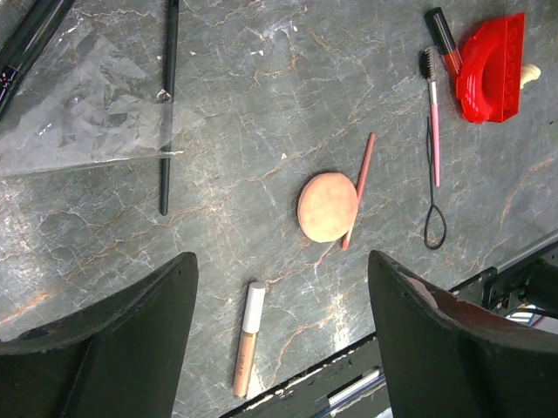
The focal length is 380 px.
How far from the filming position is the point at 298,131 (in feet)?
0.941

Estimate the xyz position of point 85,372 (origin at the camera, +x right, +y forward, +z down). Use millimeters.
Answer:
(-33, 65, 28)

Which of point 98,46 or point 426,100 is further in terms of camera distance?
point 426,100

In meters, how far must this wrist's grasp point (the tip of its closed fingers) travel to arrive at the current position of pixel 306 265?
0.183

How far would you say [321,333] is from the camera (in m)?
0.362

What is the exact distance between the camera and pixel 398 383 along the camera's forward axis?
10.7 cm

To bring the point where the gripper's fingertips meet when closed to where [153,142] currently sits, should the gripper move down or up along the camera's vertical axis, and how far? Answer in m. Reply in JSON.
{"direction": "up", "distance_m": 0.060}

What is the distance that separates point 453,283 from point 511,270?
0.116 meters

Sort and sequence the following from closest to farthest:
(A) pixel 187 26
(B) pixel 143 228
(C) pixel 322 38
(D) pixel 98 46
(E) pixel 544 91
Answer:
(D) pixel 98 46
(A) pixel 187 26
(B) pixel 143 228
(C) pixel 322 38
(E) pixel 544 91

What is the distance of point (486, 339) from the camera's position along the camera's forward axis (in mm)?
63

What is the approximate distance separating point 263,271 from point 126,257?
0.350 ft

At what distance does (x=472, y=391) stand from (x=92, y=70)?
224 millimetres

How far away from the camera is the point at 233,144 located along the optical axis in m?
0.265

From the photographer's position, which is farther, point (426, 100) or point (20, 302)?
point (426, 100)

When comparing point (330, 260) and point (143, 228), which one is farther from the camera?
point (330, 260)

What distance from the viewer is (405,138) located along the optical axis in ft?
1.127

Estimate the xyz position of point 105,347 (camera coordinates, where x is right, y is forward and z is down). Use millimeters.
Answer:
(-33, 72, 26)

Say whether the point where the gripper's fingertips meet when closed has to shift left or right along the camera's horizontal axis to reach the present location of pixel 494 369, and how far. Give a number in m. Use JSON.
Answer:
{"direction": "right", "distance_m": 0.033}

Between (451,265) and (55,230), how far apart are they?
40.0 cm

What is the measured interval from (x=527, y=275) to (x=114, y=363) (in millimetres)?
588

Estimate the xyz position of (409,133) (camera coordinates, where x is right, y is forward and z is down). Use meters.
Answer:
(0.120, 0.345, -0.069)

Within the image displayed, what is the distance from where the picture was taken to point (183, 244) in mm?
267

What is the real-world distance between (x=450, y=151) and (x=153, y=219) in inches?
11.66

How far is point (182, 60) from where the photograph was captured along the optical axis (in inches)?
9.17

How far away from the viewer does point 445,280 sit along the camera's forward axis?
17.35 inches

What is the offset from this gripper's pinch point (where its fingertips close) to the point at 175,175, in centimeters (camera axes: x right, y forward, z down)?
(-6.9, 10.2, -4.1)

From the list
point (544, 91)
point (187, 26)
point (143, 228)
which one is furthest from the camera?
point (544, 91)
